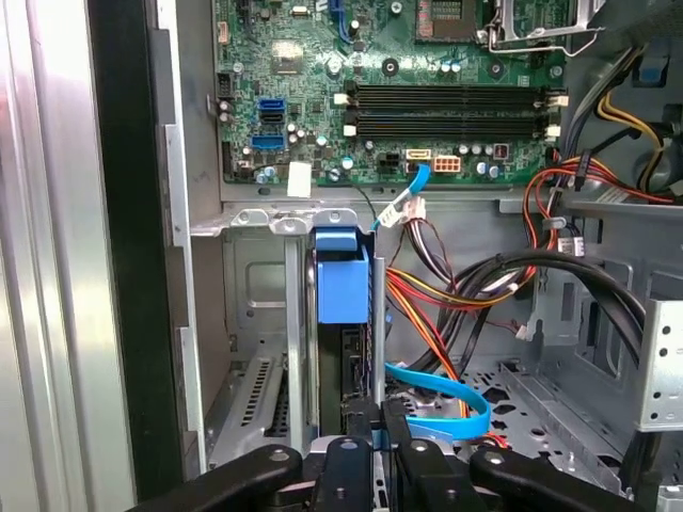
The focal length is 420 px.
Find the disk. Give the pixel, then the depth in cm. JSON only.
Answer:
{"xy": [344, 286], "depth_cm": 17.4}

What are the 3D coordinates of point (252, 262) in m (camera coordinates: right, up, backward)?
(-0.069, -0.001, -0.326)

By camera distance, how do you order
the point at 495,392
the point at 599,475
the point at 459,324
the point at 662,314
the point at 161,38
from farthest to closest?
1. the point at 495,392
2. the point at 459,324
3. the point at 599,475
4. the point at 662,314
5. the point at 161,38

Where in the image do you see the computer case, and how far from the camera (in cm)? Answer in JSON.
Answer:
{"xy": [128, 267], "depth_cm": 15.2}

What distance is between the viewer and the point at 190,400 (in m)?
0.168

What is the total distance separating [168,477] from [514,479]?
5.25 inches

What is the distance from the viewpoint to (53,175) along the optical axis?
31.1cm

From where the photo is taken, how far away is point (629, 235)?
23.7 centimetres

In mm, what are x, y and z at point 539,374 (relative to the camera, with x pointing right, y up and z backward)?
(158, -91, -335)

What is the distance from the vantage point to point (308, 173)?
0.827 feet

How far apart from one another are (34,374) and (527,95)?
432 mm

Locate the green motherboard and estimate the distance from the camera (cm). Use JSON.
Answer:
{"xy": [427, 75], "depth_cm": 29.4}

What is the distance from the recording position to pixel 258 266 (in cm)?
32.7

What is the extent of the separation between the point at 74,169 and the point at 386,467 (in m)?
0.310

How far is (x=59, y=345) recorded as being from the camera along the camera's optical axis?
33.2 cm

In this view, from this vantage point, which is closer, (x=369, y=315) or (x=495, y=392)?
(x=369, y=315)

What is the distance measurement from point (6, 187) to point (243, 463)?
324 millimetres

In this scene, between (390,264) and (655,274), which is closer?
(655,274)

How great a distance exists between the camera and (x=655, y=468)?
215 mm

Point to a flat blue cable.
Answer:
(470, 427)

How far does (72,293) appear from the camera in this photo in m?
0.326
